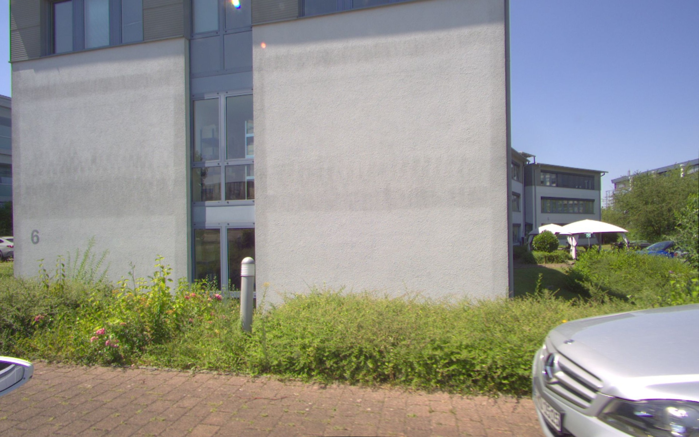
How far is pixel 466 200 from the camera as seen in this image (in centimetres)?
762

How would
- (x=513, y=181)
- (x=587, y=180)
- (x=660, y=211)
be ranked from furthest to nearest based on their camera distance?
(x=587, y=180)
(x=660, y=211)
(x=513, y=181)

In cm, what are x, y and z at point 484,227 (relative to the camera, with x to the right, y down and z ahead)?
(283, 3, 753)

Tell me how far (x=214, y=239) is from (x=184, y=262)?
4.35ft

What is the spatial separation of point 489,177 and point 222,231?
6432 millimetres

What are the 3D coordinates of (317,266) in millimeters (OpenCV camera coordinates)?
(-756, 935, 8329)

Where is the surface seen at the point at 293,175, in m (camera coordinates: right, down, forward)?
(-1.35, -1.13, 8.49)

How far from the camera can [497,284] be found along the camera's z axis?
7446 millimetres

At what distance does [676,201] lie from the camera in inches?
1441

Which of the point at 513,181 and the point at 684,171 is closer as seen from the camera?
the point at 513,181

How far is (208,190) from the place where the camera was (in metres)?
9.72

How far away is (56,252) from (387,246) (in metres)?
9.34

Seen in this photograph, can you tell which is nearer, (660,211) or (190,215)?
(190,215)

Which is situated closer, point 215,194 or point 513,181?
point 513,181

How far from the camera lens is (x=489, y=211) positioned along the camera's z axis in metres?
7.51

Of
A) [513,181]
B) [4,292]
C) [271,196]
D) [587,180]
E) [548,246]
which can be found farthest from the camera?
[587,180]

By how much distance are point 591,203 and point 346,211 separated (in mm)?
52908

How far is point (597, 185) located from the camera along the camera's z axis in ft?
164

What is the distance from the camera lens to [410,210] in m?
7.87

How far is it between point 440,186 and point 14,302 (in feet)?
24.0

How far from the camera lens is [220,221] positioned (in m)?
9.07

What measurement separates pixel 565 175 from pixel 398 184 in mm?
47255

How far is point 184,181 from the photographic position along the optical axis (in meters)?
9.13
